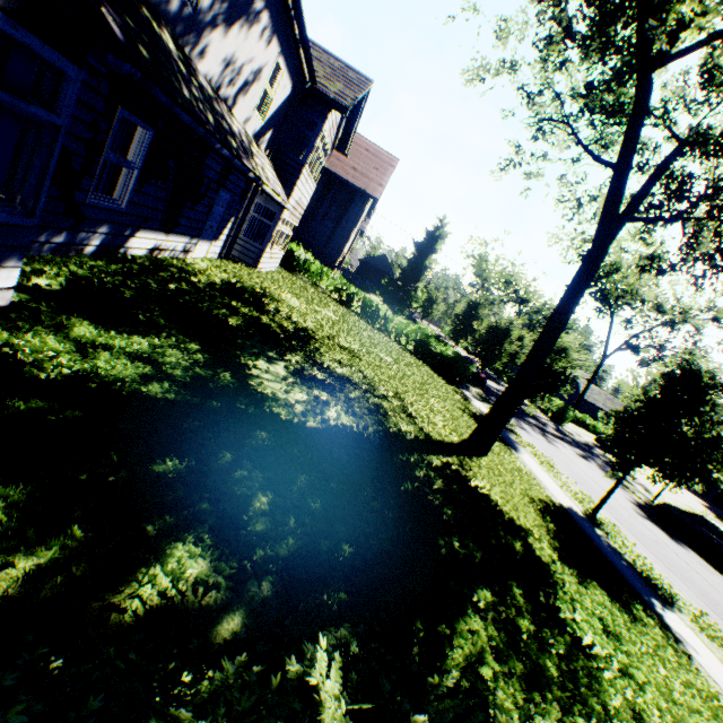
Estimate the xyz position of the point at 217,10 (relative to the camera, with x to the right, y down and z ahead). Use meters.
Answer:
(-2.64, -6.44, 6.63)

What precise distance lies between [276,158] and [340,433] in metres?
11.8

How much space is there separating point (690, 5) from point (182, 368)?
466 inches

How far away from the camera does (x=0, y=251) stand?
3613mm

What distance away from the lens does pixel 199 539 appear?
284 centimetres

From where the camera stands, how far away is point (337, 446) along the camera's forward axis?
221 inches

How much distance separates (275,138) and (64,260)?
9067mm

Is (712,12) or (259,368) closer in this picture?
(259,368)

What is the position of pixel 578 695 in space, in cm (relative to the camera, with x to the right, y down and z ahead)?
(252, 387, 419)

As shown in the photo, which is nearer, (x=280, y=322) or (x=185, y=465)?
(x=185, y=465)

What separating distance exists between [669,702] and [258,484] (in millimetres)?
7335

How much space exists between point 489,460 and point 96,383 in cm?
1130

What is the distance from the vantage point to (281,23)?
9062mm

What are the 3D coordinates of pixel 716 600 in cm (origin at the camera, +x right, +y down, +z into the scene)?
(1229, 826, 1250)

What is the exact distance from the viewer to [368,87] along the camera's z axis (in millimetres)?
14195

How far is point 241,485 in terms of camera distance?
3559mm

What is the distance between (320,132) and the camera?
13.3 m

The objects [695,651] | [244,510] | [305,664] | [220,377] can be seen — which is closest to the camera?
[305,664]

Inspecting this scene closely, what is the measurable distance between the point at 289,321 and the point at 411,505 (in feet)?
22.7

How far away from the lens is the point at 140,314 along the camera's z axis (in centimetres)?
576

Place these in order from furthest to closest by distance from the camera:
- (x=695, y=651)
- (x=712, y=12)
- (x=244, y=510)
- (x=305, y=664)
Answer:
(x=695, y=651), (x=712, y=12), (x=244, y=510), (x=305, y=664)

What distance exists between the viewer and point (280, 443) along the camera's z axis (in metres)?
4.70

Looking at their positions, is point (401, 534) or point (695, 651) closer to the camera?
point (401, 534)
